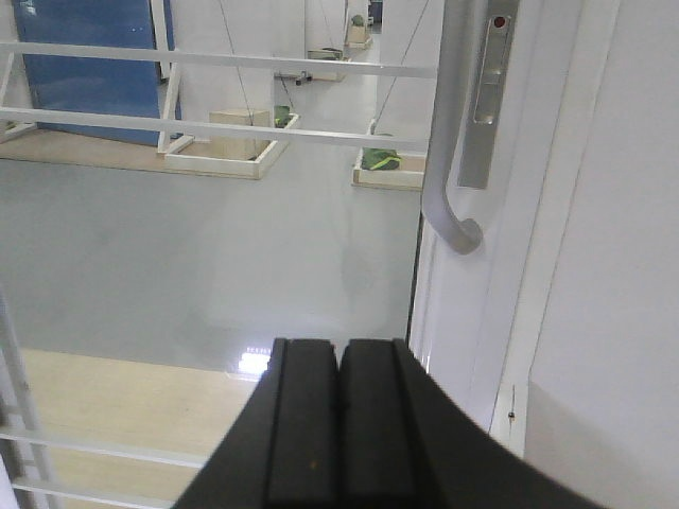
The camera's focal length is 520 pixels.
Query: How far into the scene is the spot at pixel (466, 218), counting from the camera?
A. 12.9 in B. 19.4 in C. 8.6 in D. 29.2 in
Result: B. 19.4 in
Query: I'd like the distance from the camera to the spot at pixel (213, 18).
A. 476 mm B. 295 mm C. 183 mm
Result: A. 476 mm
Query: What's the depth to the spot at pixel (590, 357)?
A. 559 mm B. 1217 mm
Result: A. 559 mm
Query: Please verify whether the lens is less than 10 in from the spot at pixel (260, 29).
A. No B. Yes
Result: A. No
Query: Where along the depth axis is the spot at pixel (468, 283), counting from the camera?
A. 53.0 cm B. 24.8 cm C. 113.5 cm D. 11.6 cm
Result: A. 53.0 cm
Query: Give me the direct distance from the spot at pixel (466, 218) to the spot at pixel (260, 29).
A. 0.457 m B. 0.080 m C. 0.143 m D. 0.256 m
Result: D. 0.256 m
